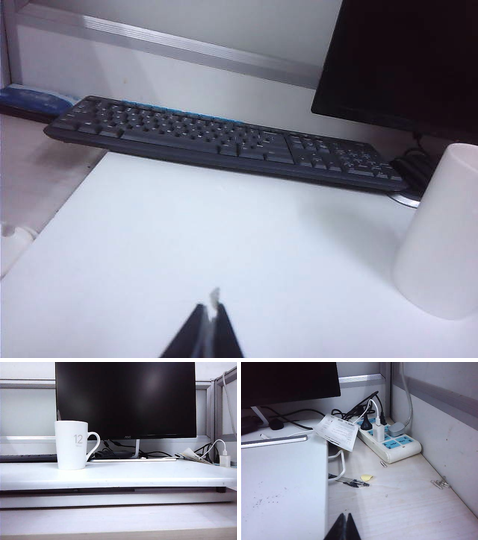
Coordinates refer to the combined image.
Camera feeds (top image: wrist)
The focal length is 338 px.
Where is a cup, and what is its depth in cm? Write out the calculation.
Location: (442, 232)
Opposite edges: (434, 171), (434, 315)
Size in pixels = 315 − 171 = 144 px
True size ≈ 11.4 cm
Depth = focal length × true size ÷ size in pixels = 338 × 11.4 ÷ 144 = 26.8 cm
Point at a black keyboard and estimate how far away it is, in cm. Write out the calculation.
Location: (217, 138)
Opposite edges: (60, 115), (401, 175)
Size in pixels = √((401 − 60)² + (175 − 115)²) = 346 px
True size ≈ 42.6 cm
Depth = focal length × true size ÷ size in pixels = 338 × 42.6 ÷ 346 = 41.6 cm
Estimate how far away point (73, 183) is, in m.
0.36
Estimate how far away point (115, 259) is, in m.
0.25
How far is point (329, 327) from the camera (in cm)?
23.9
